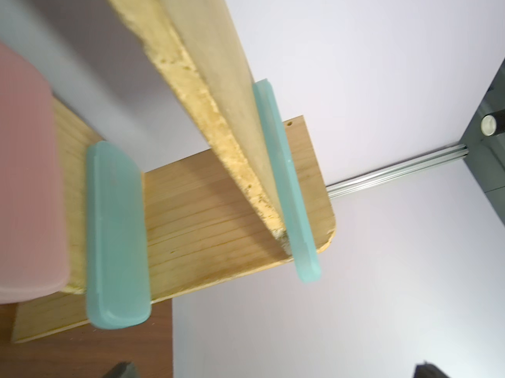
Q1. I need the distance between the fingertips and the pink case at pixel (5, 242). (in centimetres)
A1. 23.5 centimeters

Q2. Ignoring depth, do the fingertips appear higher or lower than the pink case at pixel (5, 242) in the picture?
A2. lower

